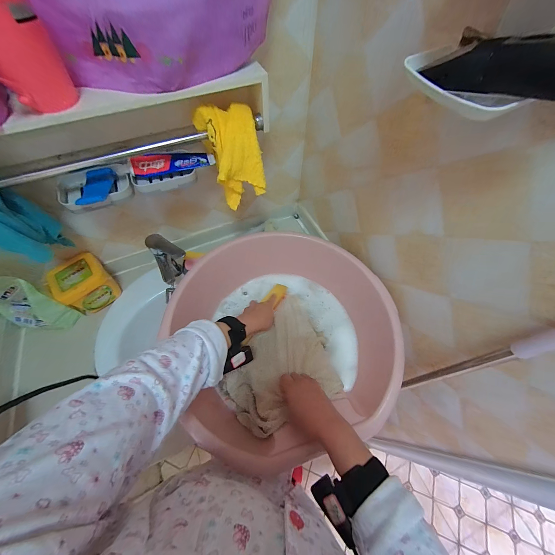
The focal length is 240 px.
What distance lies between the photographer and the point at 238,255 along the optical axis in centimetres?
60.1

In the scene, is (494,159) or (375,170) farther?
(375,170)

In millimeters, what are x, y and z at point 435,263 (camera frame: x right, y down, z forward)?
(268, -23, 405)

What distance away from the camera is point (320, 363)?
485 mm

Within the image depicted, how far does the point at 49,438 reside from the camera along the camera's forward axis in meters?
0.185

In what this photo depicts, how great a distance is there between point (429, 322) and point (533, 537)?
4.404ft

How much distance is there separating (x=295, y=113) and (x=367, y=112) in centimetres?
21.7

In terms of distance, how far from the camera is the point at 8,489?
148mm

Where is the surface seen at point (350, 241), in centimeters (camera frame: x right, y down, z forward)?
(19.3, -9.5, 63.2)

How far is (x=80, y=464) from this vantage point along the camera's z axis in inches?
7.08

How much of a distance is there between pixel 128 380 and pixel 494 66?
1.496 feet

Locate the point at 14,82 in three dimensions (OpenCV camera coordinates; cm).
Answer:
(-32.5, -24.0, 29.5)

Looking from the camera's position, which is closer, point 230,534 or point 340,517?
point 230,534

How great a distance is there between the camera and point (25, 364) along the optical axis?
0.605 meters

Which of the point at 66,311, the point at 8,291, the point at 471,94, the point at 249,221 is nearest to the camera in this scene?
the point at 471,94

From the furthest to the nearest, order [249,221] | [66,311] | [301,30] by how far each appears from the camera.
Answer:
[249,221] > [66,311] > [301,30]

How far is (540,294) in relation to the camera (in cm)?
28.5

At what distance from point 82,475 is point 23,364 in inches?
26.05

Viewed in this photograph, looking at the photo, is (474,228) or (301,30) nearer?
(474,228)

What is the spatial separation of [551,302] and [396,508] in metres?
0.294

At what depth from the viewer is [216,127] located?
0.433 m

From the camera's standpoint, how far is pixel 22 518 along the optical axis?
140 millimetres

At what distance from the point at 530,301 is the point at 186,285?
1.816 feet
